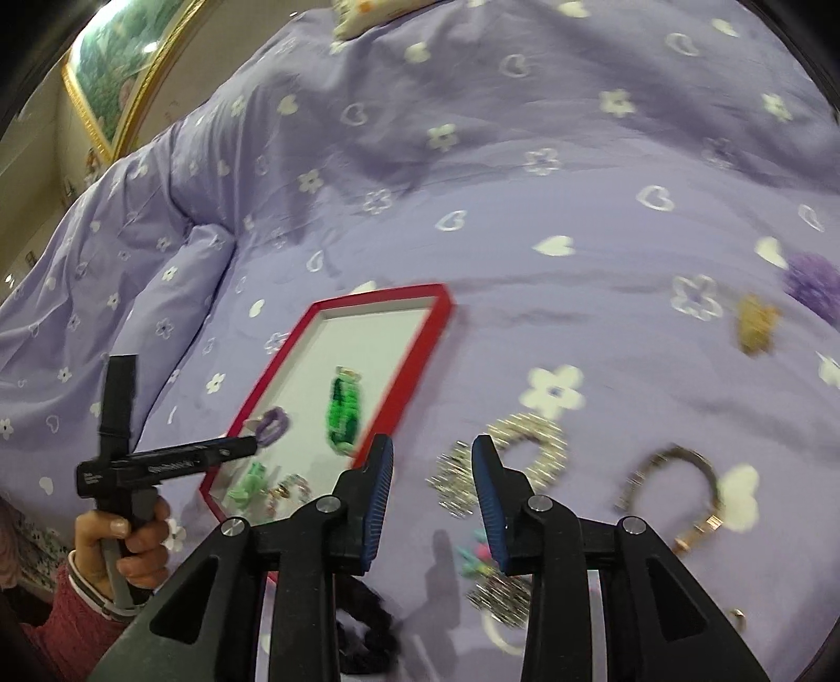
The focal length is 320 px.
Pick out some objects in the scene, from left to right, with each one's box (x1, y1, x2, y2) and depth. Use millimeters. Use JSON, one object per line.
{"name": "purple pillow", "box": [111, 225, 234, 443], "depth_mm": 533}
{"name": "red and white box", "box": [201, 283, 454, 524], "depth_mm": 326}
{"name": "green hair clip", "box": [227, 462, 267, 510], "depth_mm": 269}
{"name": "purple pom-pom", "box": [254, 407, 290, 447], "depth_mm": 319}
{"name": "beaded bracelet", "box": [266, 474, 312, 518], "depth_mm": 253}
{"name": "beaded bracelet", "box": [327, 367, 360, 455], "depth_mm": 268}

